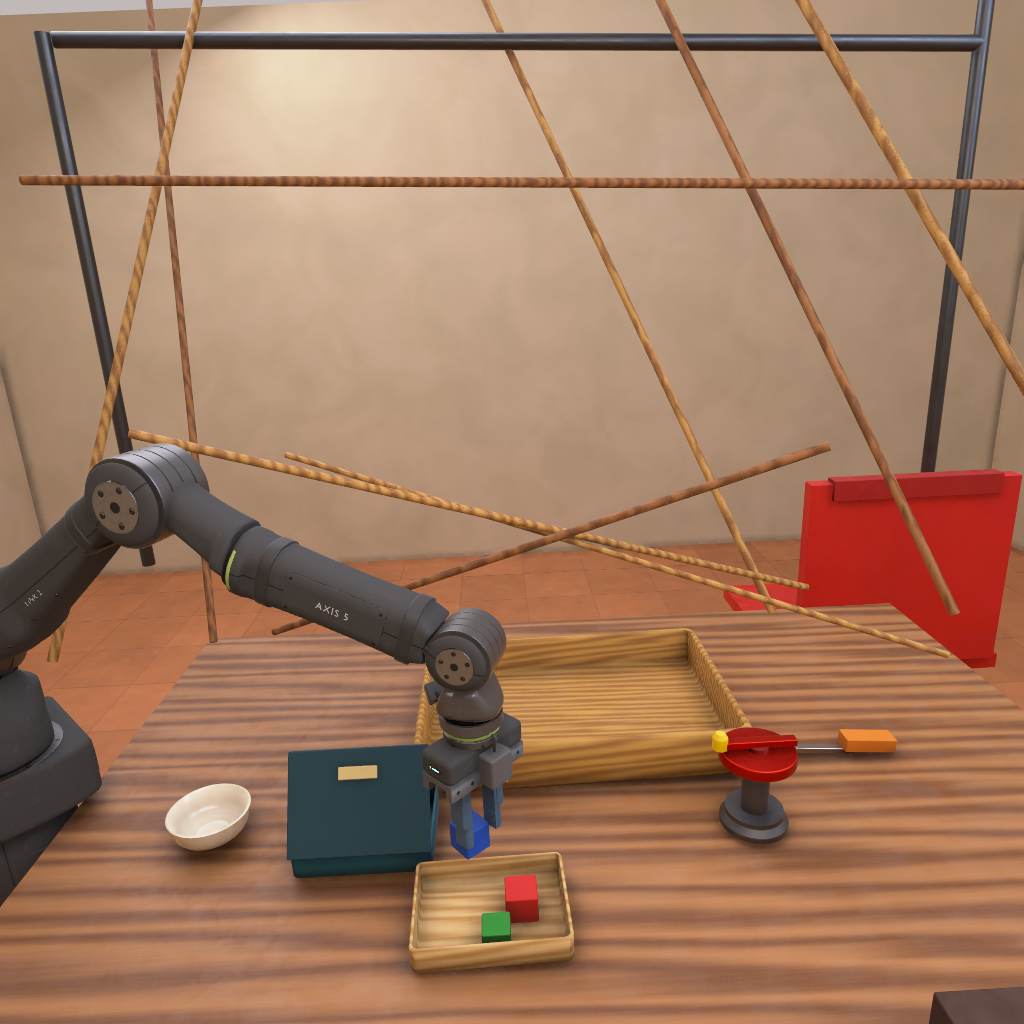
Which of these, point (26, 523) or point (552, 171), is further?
point (26, 523)

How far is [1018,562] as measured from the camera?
3730 mm

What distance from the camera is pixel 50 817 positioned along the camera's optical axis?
3.419ft

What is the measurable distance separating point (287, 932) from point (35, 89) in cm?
402.9

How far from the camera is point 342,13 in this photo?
11.065 ft

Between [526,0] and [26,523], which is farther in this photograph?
[26,523]

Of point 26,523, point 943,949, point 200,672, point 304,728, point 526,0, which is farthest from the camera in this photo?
point 26,523

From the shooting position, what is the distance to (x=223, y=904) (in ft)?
3.000

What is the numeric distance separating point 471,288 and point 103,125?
185.9 cm

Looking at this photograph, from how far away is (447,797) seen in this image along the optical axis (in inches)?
30.61

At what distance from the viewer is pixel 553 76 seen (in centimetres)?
347.2

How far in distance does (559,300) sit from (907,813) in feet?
10.318

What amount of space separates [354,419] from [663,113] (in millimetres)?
2129

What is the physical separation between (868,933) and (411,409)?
3.370m

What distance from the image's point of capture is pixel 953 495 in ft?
5.732

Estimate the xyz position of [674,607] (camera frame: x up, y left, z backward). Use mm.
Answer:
(-437, -744, -3403)

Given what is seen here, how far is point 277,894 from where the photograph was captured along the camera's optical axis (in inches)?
36.45

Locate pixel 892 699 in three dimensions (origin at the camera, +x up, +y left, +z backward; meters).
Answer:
(-0.323, -0.656, -1.281)

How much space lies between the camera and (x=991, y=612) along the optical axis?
1.851m

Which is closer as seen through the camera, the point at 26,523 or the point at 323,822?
the point at 323,822

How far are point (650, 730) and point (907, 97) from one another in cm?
369.7

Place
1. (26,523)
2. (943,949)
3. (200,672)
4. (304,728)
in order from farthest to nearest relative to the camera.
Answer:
(26,523), (200,672), (304,728), (943,949)

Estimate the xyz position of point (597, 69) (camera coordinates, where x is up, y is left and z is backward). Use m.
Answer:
(2.066, -0.399, -3.469)
